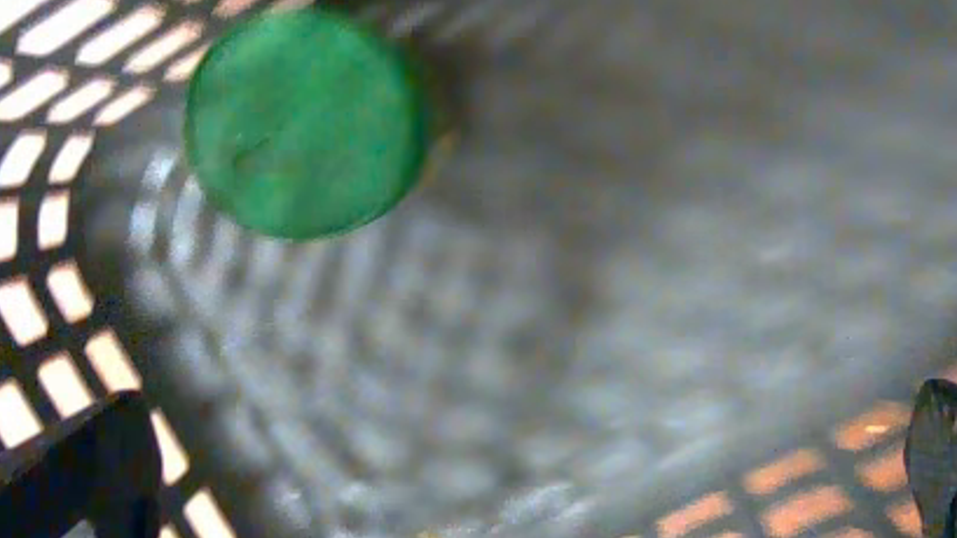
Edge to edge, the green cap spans 6.9 centimeters.
